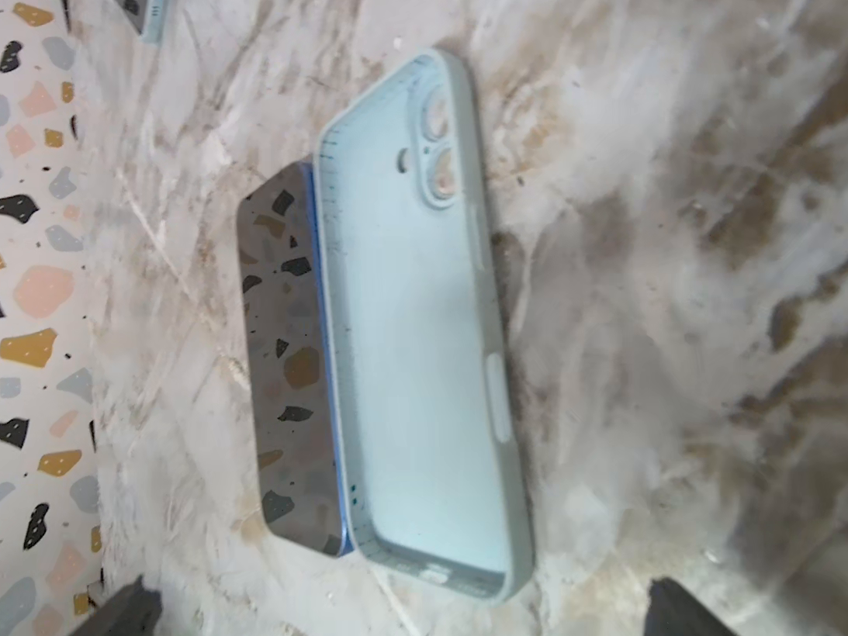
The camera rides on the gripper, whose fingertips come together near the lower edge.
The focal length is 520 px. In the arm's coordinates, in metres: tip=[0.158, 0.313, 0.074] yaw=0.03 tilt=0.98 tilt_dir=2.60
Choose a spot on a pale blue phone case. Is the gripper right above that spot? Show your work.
Pale blue phone case: at (428, 454)
Where the gripper would land: (575, 524)
Offset right in the image ≈ -0.048 m
Offset up in the image ≈ 0.007 m
Image right, in the arm's axes = (cos(yaw), sin(yaw)) = (cos(0.03), sin(0.03)) = (1.000, 0.030)
Image up, in the arm's axes = (-sin(yaw), cos(yaw)) = (-0.030, 1.000)
Move = offset right × image right + offset up × image up = -0.048 × (1.000, 0.030) + 0.007 × (-0.030, 1.000) = (-0.048, 0.006) m
Target = tip + move = (0.158, 0.313) + (-0.048, 0.006) = (0.110, 0.319) m
Distance to move = √((-0.048)² + 0.006²) = 0.048 m
Lined up (within 0.02 m)? 0.048 ≥ 0.02, so no
